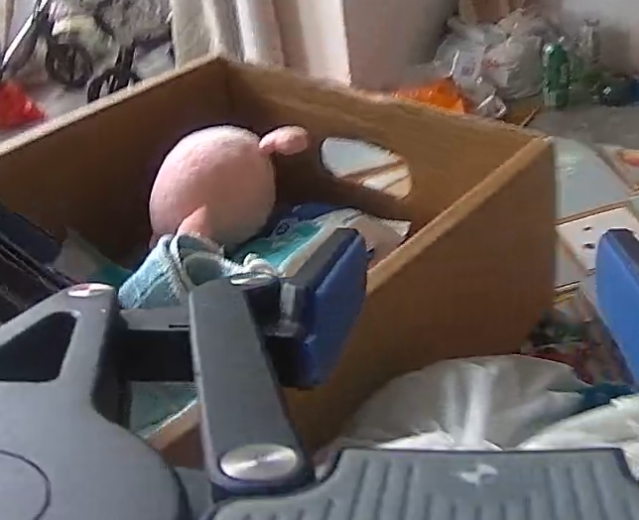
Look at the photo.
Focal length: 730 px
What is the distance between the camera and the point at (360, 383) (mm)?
325 mm
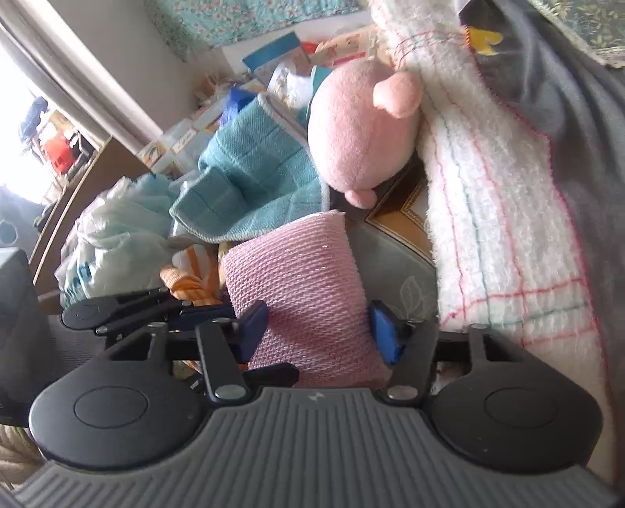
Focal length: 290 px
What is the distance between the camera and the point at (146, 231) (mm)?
241 mm
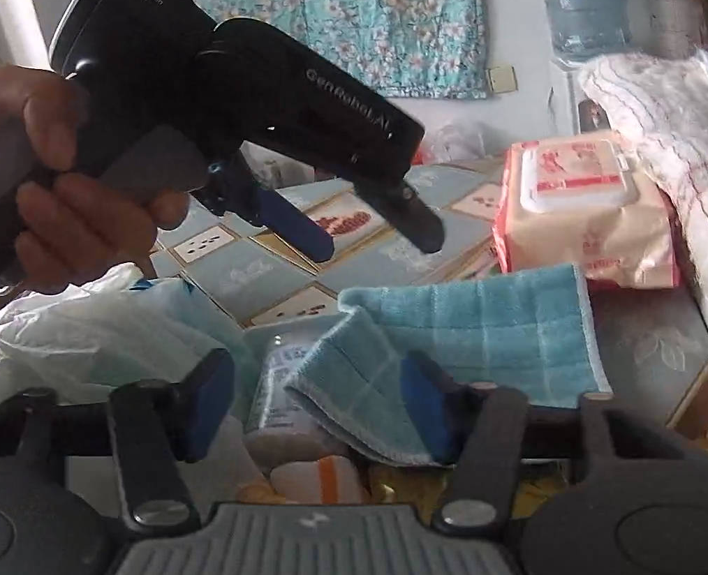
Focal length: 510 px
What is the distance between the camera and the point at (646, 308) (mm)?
287 mm
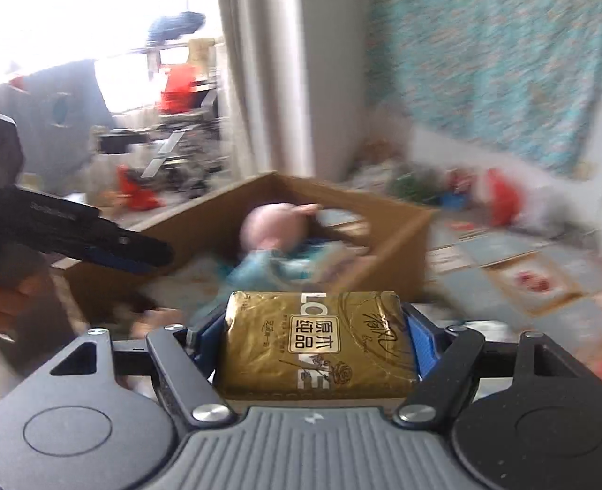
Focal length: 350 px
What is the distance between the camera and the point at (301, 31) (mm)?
1437 mm
